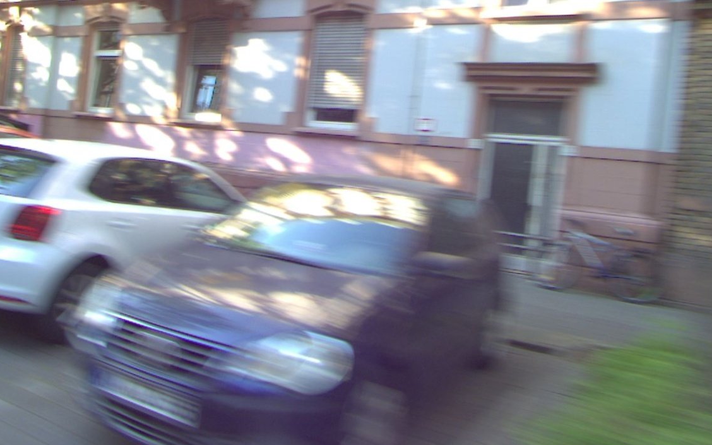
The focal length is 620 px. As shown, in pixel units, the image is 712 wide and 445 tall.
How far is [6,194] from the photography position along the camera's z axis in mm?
4277

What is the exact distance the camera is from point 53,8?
1519 cm

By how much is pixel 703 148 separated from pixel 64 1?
563 inches

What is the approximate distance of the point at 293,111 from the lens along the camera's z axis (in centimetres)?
1194

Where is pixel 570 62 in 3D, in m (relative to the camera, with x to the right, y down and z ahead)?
(3.24, -2.33, 9.48)

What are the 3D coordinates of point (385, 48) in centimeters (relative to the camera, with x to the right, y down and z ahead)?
(53, -301, 1106)

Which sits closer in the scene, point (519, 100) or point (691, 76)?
point (691, 76)

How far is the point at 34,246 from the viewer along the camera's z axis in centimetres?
425

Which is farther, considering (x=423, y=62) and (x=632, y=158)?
(x=423, y=62)

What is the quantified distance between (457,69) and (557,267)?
346 centimetres

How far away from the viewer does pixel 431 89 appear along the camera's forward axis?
10.5m

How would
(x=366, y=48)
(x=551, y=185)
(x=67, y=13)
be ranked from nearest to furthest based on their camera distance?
(x=551, y=185) < (x=366, y=48) < (x=67, y=13)

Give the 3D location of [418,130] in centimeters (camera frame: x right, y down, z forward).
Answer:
(106, -151, 1060)

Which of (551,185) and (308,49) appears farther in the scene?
(308,49)

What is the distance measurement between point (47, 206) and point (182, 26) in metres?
9.97

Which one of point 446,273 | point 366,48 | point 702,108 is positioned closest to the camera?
point 446,273

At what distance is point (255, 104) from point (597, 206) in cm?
667

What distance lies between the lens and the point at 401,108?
10947mm

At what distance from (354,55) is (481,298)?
25.7ft

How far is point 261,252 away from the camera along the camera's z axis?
3627mm

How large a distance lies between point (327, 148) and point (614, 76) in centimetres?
499

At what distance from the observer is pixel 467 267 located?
4.25 metres

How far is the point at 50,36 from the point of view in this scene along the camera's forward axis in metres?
15.2
